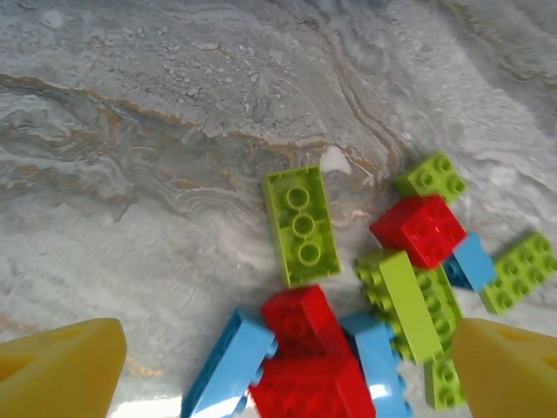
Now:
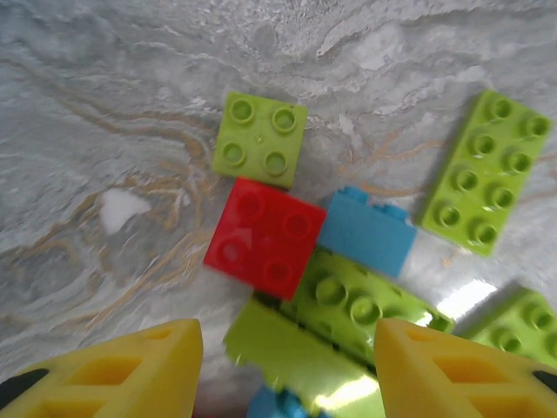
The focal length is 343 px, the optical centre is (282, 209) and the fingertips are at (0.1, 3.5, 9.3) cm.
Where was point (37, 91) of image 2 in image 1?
[330, 65]
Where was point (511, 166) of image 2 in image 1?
[534, 276]
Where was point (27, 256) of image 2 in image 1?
[263, 148]
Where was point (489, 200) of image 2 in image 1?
[517, 286]
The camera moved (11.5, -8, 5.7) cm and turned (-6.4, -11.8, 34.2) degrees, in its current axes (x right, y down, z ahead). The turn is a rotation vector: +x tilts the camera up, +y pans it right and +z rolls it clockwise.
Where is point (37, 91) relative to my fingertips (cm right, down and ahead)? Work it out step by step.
Same point in image 1: (330, 65)
Lens distortion: small
With the camera's turn undone = (330, 65) rotated by (6.4, 11.8, -34.2) degrees = (295, -8)
Disparity in x = 295 - 37 = 258 px
Pixels from centre = 295 - 282 = 13 px
Depth = (focal length × move right - pixels from centre × move ahead) / disparity = (343 × 11.5 - 13 × 5.7) / 258 = (3944.5 - 74.1) / 258 = 3870.4 / 258 = 15.0 cm
Right of the camera ≈ -10.9 cm
Down from the camera ≈ -5.2 cm
Offset = (right, down, depth) - fingertips = (-10.9, -5.2, 15.0) - (0.1, 3.5, 9.3) = (-11.0, -8.7, 5.7) cm
Between the fingers? no
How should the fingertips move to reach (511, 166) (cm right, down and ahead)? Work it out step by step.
Same point in image 1: (534, 276)
Lens distortion: small
With the camera's turn undone = (534, 276) rotated by (6.4, 11.8, -34.2) degrees = (645, 39)
Disparity in x = 645 - 511 = 134 px
Pixels from centre = 645 - 282 = 363 px
Depth = (focal length × move right - pixels from centre × move ahead) / disparity = (343 × 11.5 - 363 × 5.7) / 134 = (3944.5 - 2069.1) / 134 = 1875.4 / 134 = 14.0 cm
Right of the camera ≈ 9.5 cm
Down from the camera ≈ -1.8 cm
Offset = (right, down, depth) - fingertips = (9.5, -1.8, 14.0) - (0.1, 3.5, 9.3) = (9.4, -5.3, 4.7) cm
Between the fingers? no
